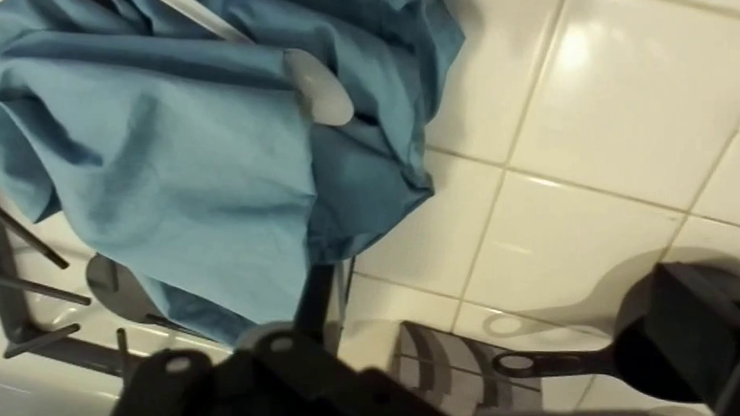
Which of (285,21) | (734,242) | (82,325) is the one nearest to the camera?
(285,21)

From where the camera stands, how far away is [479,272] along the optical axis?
40.6 centimetres

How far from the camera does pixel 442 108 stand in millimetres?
346

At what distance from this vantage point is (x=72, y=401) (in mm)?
612

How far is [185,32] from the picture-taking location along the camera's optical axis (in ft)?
0.971

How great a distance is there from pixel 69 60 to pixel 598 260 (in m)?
0.328

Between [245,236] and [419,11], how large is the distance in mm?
151

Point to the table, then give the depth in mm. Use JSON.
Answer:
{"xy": [615, 88], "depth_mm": 319}

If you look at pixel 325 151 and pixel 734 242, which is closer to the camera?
pixel 325 151

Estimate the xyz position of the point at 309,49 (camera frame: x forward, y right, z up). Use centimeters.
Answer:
(29.8, -3.1, 8.1)

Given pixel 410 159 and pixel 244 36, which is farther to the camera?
pixel 410 159

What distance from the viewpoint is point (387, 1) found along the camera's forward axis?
0.302 metres

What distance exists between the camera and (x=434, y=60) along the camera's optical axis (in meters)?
0.309

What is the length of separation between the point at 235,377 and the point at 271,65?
0.200m

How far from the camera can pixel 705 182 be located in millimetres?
339

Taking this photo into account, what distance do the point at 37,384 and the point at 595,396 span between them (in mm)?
541

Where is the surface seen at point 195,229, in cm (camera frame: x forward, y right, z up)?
(32.6, -9.6, -1.2)

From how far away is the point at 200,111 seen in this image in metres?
0.283
